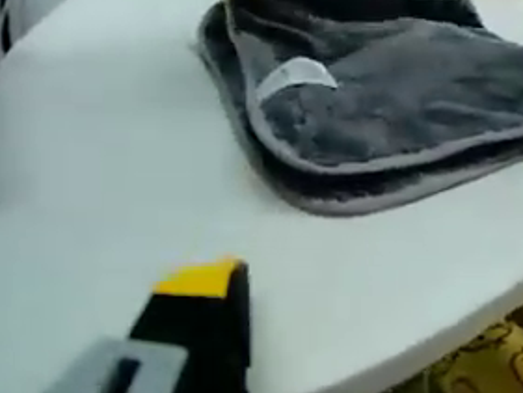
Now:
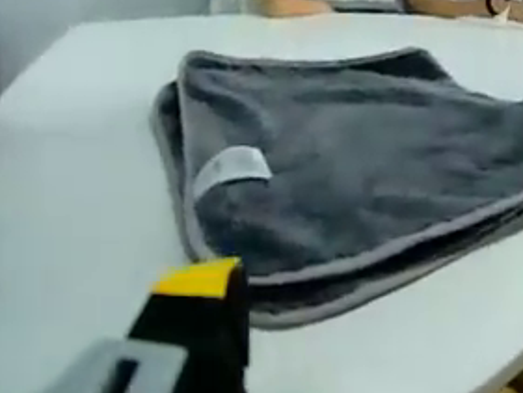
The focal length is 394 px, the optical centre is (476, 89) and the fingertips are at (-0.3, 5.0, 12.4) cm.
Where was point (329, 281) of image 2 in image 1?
[393, 173]
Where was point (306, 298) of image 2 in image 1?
[371, 187]
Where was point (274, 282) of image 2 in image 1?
[342, 171]
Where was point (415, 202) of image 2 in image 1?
[467, 114]
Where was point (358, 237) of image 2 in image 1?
[418, 138]
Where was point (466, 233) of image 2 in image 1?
[514, 144]
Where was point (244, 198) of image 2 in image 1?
[314, 99]
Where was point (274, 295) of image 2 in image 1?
[341, 183]
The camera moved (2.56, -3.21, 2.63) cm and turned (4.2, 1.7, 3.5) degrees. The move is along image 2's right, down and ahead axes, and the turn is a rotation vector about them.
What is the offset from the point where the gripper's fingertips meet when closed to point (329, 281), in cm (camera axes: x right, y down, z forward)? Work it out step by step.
Same point in image 1: (393, 173)
Lens distortion: too large to triangulate
Estimated depth ~ 16.3 cm
Right of the camera ~ -7.1 cm
Down from the camera ~ 9.2 cm
Offset = (right, down, depth) - fingertips = (-7.1, 9.2, 16.3) - (-0.3, 5.0, 12.4) = (-6.8, 4.2, 3.9) cm
Between the fingers? no
